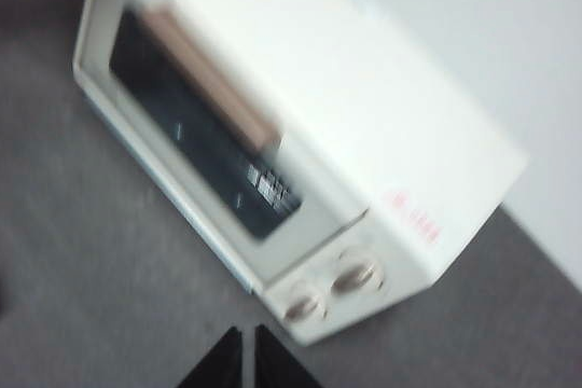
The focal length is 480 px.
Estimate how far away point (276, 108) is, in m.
0.334
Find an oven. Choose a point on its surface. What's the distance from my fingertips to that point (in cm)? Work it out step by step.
Where the fingertips would meet: at (249, 341), depth: about 12.3 cm
Oven: at (323, 129), depth: about 33.8 cm
Ahead = object depth - fingertip depth = 33.8 - 12.3 = 21.5 cm
Right of the fingertips: about 5.3 cm
Down from the fingertips: about -9.6 cm
Total distance = sqrt(ahead^2 + right^2 + down^2) = sqrt(21.5^2 + 5.3^2 + (-9.6)^2) = 24.1 cm
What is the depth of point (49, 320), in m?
0.399
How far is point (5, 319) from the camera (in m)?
0.386
